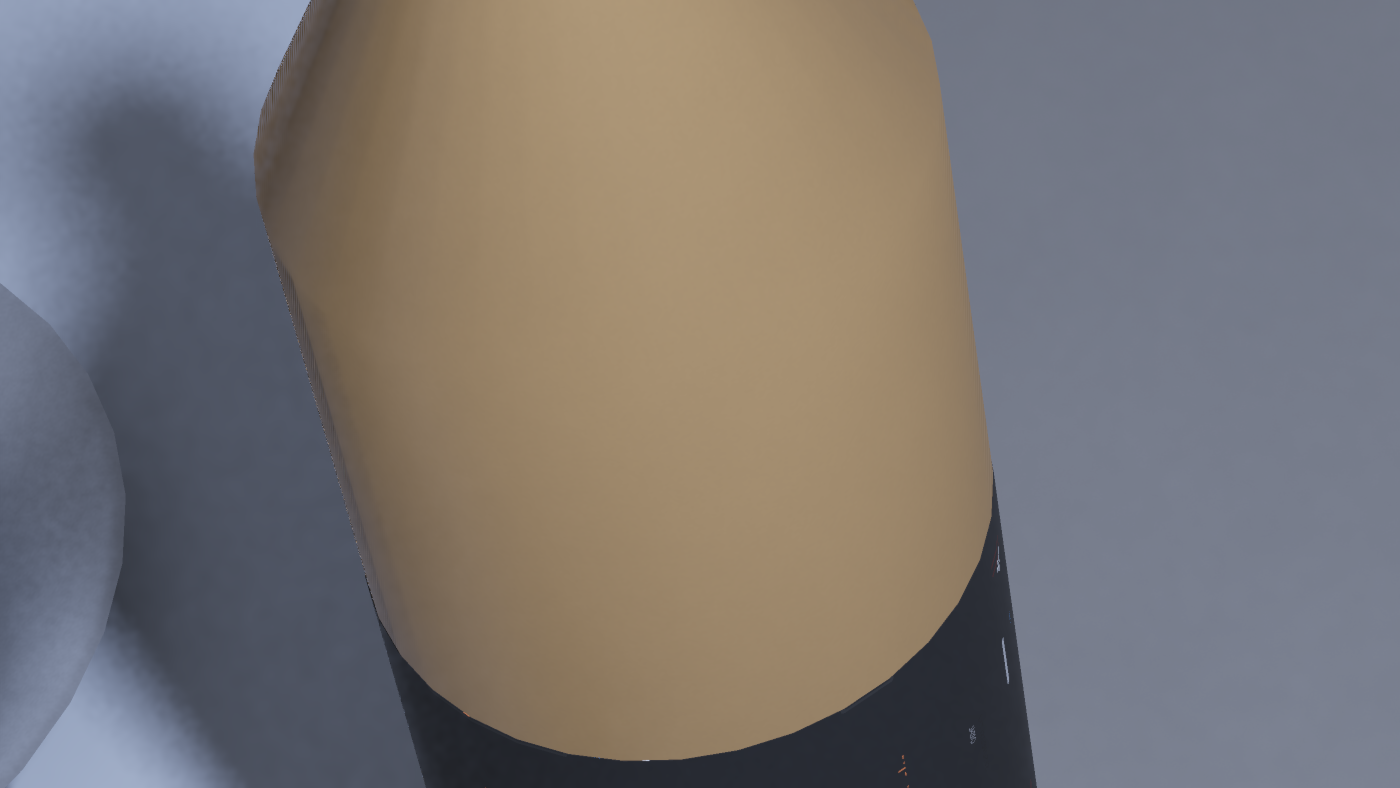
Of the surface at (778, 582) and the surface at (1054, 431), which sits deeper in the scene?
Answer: the surface at (1054, 431)
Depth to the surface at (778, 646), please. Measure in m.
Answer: 0.666 meters
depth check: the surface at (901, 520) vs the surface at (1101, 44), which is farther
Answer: the surface at (1101, 44)
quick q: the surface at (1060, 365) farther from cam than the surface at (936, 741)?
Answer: yes
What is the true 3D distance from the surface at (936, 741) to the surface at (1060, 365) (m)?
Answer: 1.143 meters
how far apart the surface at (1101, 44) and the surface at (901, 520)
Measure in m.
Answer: 1.289 meters
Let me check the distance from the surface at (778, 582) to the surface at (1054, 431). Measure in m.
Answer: 1.168 meters
